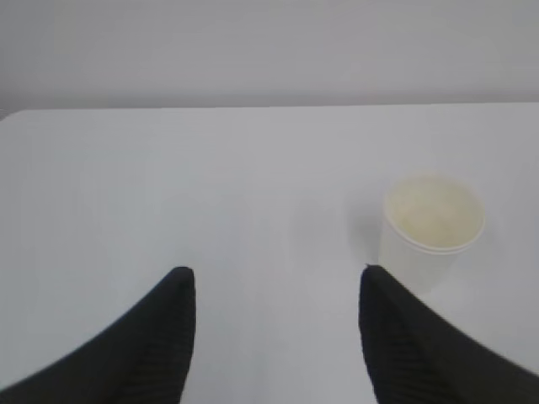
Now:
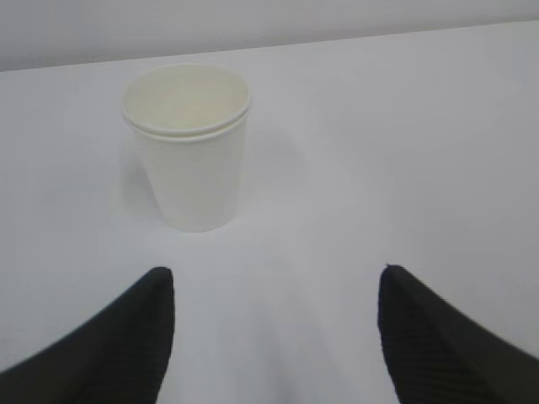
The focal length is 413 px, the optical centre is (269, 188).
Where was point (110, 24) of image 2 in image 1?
[337, 80]
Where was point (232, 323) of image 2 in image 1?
hidden
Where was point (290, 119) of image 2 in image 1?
[488, 203]
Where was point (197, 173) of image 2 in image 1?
[425, 275]
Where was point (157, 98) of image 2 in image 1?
[401, 209]
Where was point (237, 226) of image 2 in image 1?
[436, 305]
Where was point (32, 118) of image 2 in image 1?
[279, 166]
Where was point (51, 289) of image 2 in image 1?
[307, 323]
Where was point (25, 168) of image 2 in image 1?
[279, 214]
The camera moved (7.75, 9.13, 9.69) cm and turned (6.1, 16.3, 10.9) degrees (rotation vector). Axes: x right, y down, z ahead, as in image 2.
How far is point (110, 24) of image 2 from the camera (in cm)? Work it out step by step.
Match in image 1: (337, 80)
Lens distortion: small
Without the rotation = (337, 80) rotated by (-6.1, -16.3, -10.9) degrees = (202, 126)
Shift in y = 126 − 24 = 102 px
Pixels from centre = 126 − 188 = -62 px
Depth = (focal length × move down − pixels from centre × move ahead) ÷ shift = (413 × 9.13 − (-62) × 9.69) ÷ 102 = (3770.69 − (-600.78)) ÷ 102 = 4371.47 ÷ 102 = 42.9 cm
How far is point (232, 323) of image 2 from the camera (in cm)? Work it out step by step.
Match in image 1: hidden, so can't triangulate
Estimated depth ≈ 21.4 cm
